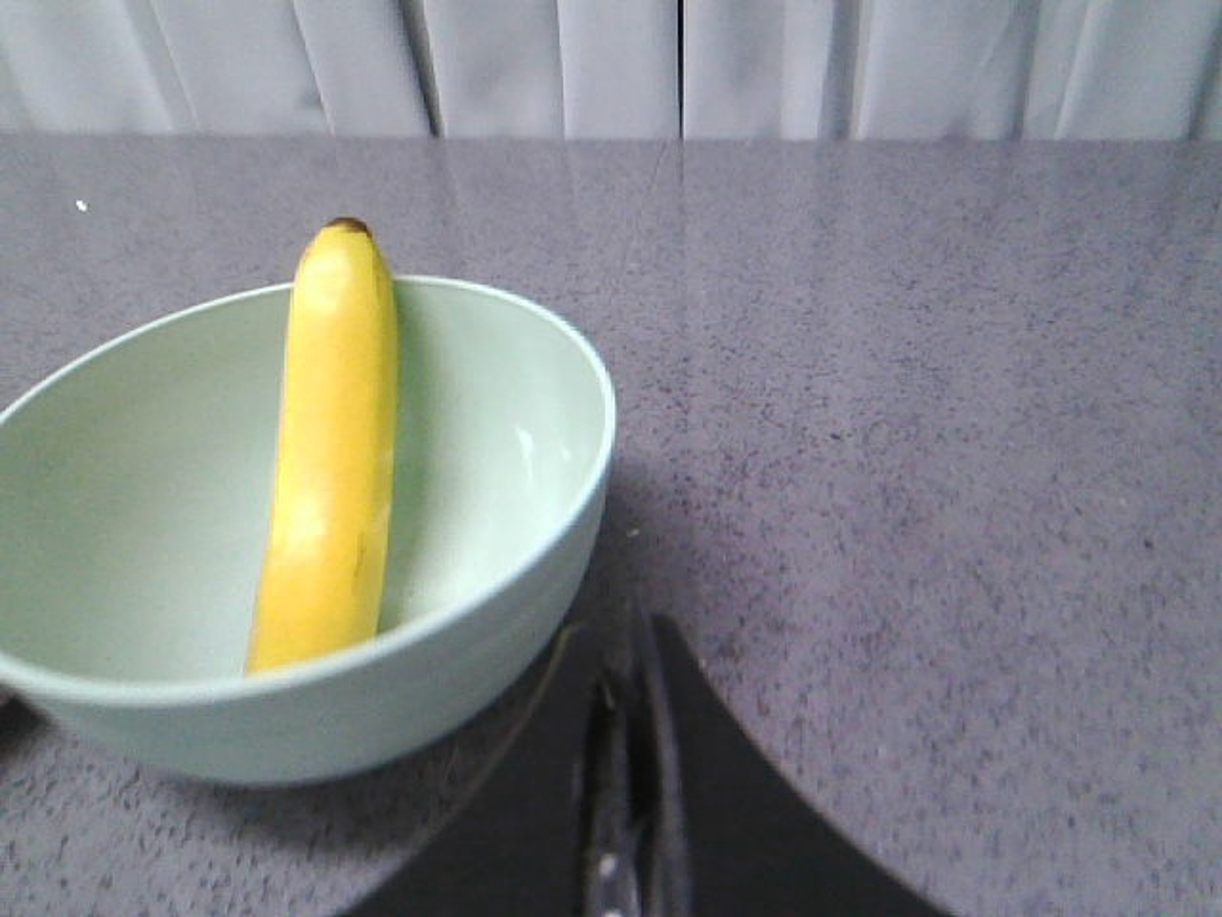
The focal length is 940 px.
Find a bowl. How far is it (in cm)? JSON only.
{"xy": [138, 457], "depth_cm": 34.0}
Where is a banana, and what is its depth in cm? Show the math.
Location: (325, 562)
Endpoints: (279, 442), (392, 456)
Size in the image = sqrt((392 - 279)^2 + (456 - 442)^2) = 114 px
Physical size: about 3.8 cm
Depth = focal length * physical size / size in the image = 940 * 3.8 / 114 = 31.3 cm
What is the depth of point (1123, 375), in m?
0.45
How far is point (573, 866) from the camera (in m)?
0.07
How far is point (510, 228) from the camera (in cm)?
62.1
